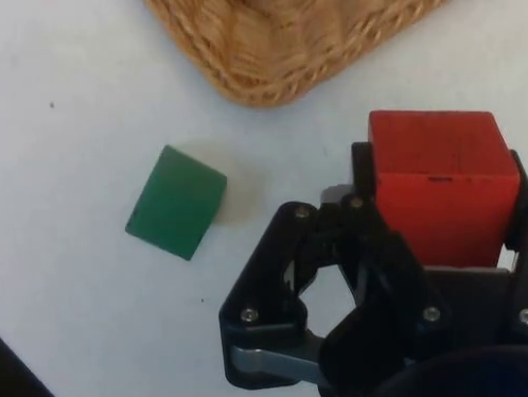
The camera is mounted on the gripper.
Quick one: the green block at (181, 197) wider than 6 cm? Nope.
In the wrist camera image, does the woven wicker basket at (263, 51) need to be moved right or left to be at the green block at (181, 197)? Left.
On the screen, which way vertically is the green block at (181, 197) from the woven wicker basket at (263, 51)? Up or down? Down.
